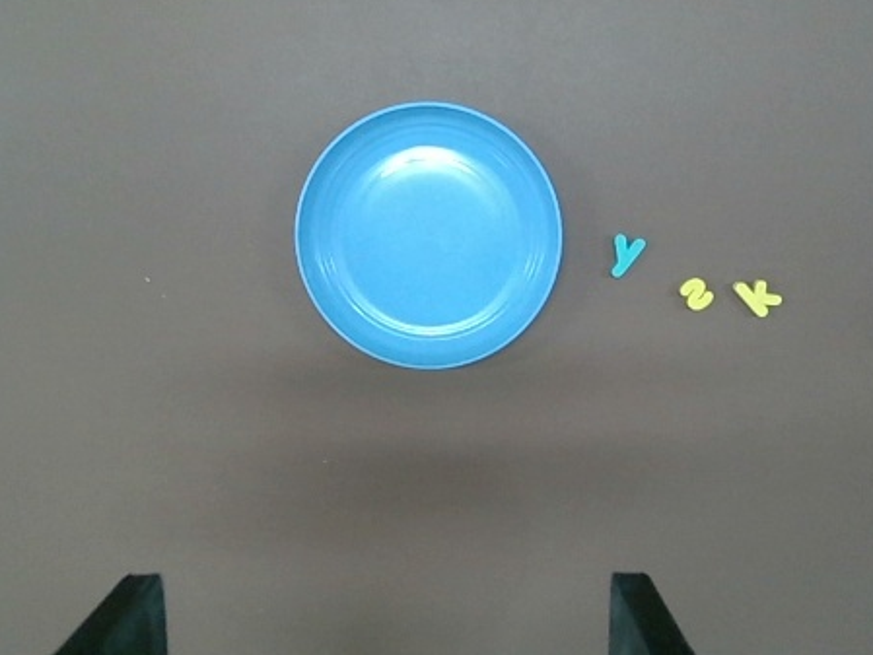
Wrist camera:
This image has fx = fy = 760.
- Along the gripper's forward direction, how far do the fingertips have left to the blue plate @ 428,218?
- 417 mm forward.
